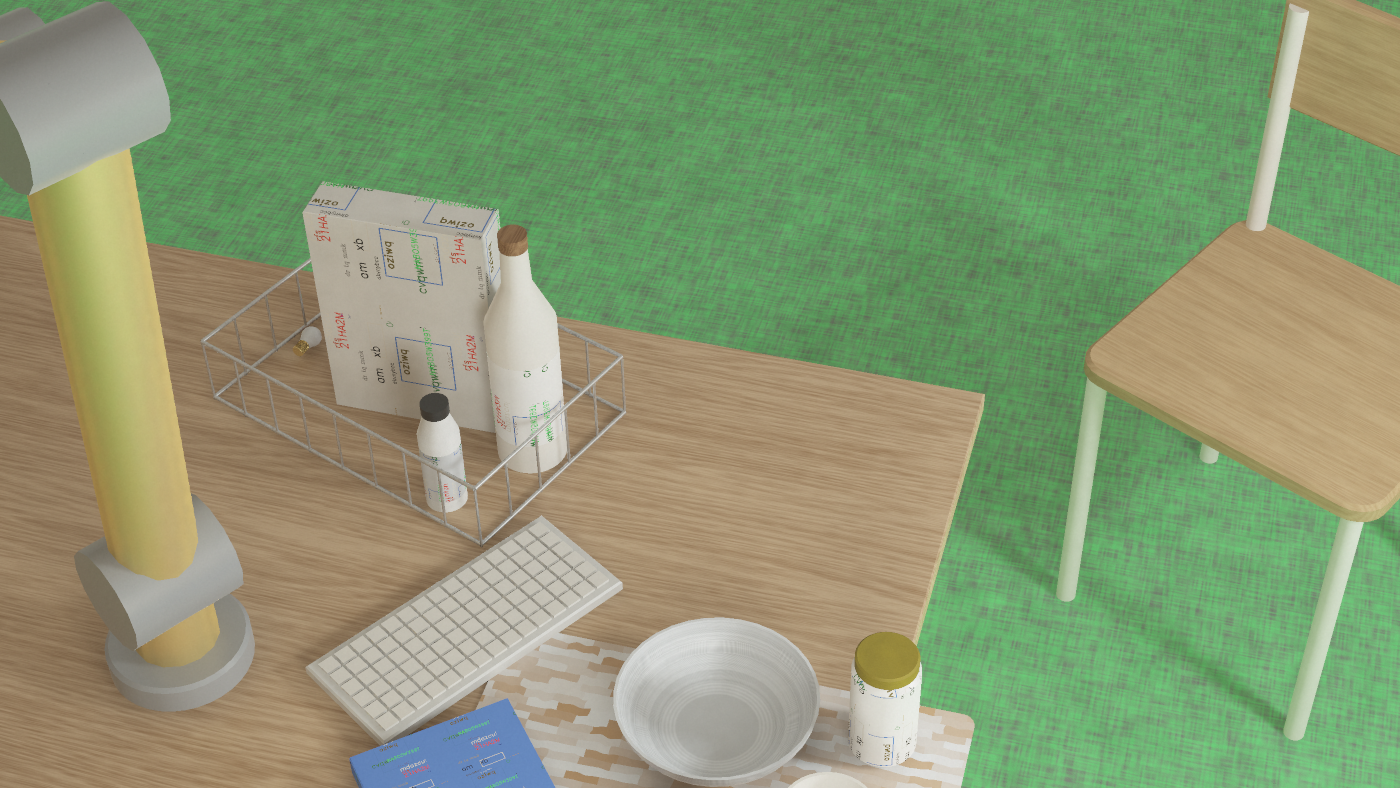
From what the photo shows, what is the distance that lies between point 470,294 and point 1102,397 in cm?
99.7

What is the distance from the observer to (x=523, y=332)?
220.7 cm

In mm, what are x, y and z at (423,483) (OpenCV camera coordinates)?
(-298, 96, 2330)

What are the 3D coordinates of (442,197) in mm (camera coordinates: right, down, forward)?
(-461, -352, 3869)

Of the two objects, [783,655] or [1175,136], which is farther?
[1175,136]

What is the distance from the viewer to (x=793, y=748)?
2.026m

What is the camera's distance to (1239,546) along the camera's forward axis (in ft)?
10.563

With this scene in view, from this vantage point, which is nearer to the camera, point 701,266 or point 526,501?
point 526,501

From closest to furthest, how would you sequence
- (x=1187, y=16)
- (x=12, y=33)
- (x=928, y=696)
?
1. (x=12, y=33)
2. (x=928, y=696)
3. (x=1187, y=16)

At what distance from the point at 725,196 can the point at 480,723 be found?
1.936 meters

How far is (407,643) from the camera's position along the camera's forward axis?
2143mm

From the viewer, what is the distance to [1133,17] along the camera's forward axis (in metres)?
4.255

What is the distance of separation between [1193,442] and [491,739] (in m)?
1.671

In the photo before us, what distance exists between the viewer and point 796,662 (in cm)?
208.6

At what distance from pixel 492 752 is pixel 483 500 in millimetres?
358

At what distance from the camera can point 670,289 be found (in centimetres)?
367.3

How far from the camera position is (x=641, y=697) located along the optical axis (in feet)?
6.834

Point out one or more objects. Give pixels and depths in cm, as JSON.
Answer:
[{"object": "box", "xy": [405, 298], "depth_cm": 228.0}, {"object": "bottle", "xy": [524, 361], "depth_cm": 222.7}]
